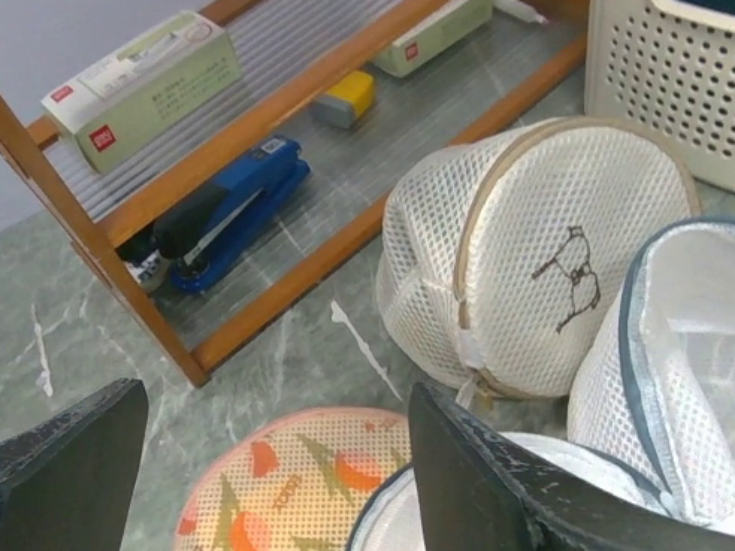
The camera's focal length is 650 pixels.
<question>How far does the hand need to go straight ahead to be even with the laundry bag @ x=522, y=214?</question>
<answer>6.7 inches</answer>
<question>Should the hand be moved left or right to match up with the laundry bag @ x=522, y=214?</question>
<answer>right</answer>
